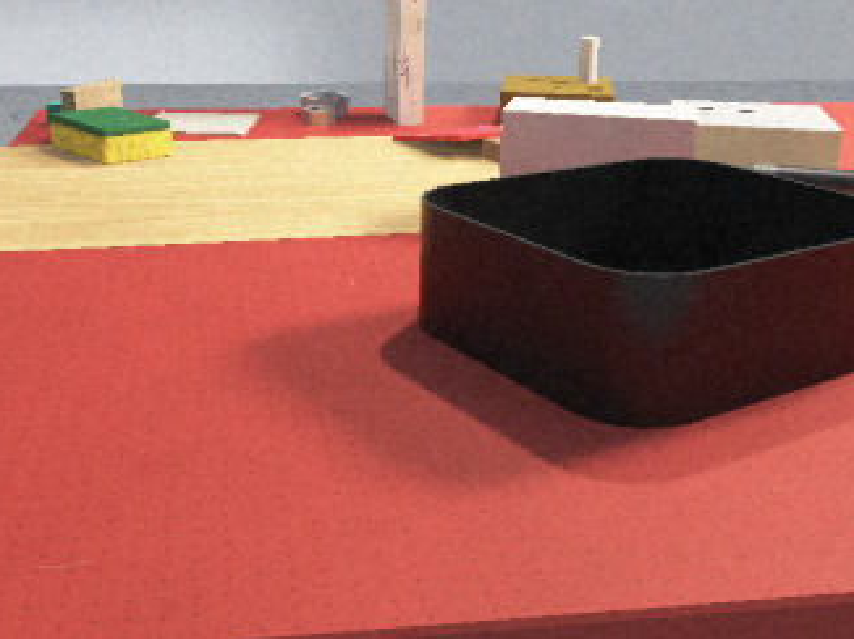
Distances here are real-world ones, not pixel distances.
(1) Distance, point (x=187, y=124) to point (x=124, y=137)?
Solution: 14.7 centimetres.
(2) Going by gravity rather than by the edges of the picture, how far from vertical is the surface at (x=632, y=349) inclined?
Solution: 0°.
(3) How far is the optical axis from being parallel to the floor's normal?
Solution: 70°.
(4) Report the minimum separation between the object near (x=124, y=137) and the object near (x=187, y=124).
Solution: 2.7 centimetres.
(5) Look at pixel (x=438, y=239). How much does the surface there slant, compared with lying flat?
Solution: 90°.
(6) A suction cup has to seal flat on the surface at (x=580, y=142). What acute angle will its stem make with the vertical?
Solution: 90°.
